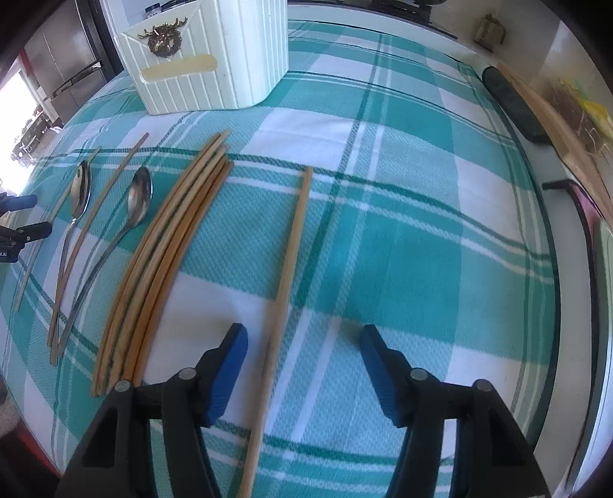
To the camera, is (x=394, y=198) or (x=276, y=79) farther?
(x=276, y=79)

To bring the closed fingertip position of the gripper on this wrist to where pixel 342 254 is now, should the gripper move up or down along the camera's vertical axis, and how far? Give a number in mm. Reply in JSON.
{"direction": "up", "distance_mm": 42}

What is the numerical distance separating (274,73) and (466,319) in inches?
10.87

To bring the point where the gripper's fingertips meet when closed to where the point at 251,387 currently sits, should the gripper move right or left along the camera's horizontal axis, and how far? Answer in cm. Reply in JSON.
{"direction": "left", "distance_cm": 2.8}

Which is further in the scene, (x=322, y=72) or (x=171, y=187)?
(x=322, y=72)

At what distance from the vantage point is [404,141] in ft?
0.57

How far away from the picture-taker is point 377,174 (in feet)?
0.52

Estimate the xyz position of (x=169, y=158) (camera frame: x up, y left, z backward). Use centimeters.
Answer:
(9.3, 11.6, -16.6)

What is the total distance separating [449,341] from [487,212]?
0.12 m

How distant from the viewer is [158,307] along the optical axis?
12.3 centimetres

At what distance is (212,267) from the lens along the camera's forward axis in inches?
5.26

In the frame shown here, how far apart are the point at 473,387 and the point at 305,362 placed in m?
0.08

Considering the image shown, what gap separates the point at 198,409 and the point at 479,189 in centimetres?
24.1

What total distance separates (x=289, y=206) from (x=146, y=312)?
0.373ft

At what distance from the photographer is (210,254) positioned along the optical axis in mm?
137

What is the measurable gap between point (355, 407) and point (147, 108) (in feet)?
1.12

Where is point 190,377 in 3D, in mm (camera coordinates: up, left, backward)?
(-40, 40, -69)

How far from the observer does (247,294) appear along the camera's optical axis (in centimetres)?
12.8

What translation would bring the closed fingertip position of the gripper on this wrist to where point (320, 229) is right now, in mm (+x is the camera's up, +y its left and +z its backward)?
(58, -10, -13)

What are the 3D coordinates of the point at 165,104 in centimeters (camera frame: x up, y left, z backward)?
(17.4, 14.9, -17.9)

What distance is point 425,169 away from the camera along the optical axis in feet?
0.53

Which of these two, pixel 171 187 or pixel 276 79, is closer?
pixel 171 187

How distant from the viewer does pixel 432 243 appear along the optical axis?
0.456ft

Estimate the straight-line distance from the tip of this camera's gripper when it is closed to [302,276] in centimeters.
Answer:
3.0

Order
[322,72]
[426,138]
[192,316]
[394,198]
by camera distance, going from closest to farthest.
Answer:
[192,316], [394,198], [426,138], [322,72]

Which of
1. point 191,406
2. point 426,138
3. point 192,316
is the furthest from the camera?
point 426,138

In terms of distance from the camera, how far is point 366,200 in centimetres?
15.0
